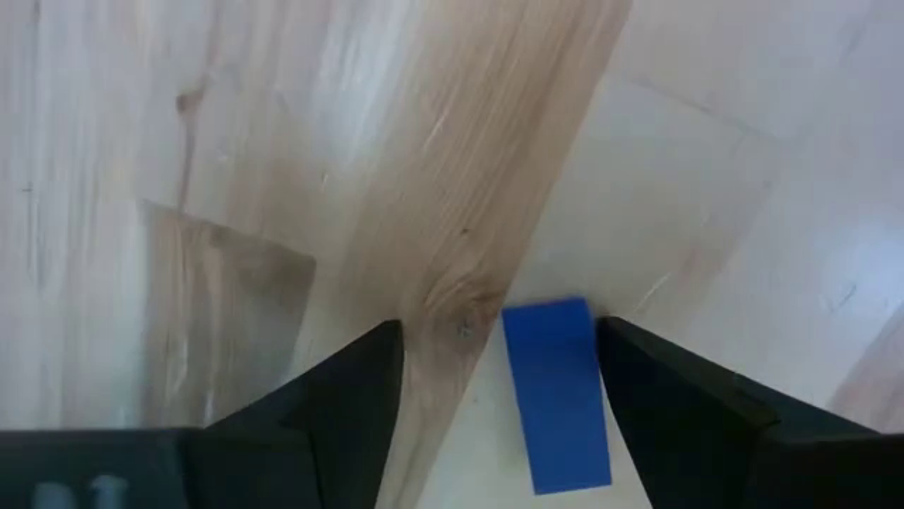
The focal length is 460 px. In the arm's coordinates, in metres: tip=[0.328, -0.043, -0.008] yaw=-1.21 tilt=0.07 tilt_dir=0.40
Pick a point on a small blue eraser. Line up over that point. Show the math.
Small blue eraser: at (551, 334)
Where the gripper would land: (499, 338)
Error right in the image ~ 0.011 m
Error up in the image ~ 0.004 m
Image right, in the arm's axes = (cos(yaw), sin(yaw)) = (cos(-1.21), sin(-1.21)) = (0.353, -0.936)
Image up, in the arm's axes = (-sin(yaw), cos(yaw)) = (0.936, 0.353)
Move = error right * image right + error up * image up = 0.011 * (0.353, -0.936) + 0.004 * (0.936, 0.353) = (0.008, -0.009) m
Target = tip + move = (0.328, -0.043) + (0.008, -0.009) = (0.336, -0.052) m
Length of the move = sqrt(0.008**2 + (-0.009)**2) = 0.012 m
Lined up to begin with (within 0.02 m)? 0.012 < 0.02, so yes
